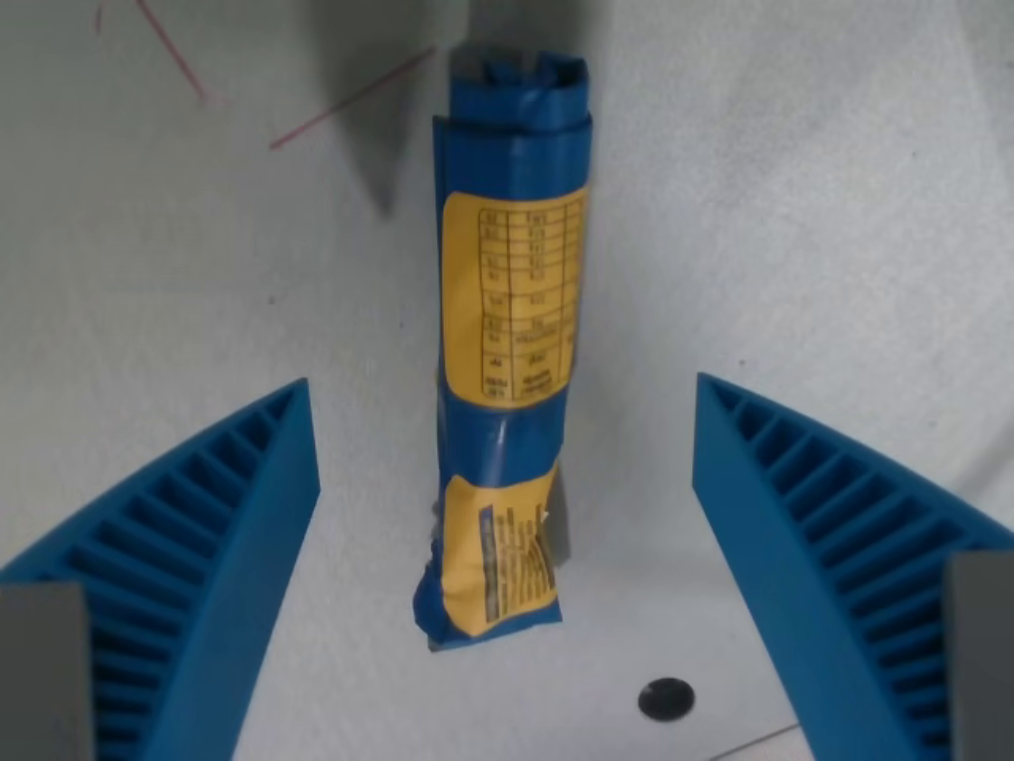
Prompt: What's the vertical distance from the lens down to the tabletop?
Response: roughly 9.1 inches

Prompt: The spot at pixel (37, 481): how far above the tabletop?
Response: roughly 0.0 inches

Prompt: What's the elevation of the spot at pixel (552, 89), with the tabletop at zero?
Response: roughly 1.3 inches

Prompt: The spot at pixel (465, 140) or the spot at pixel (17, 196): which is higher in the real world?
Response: the spot at pixel (465, 140)

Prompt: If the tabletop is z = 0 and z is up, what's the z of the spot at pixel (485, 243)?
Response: roughly 1.3 inches

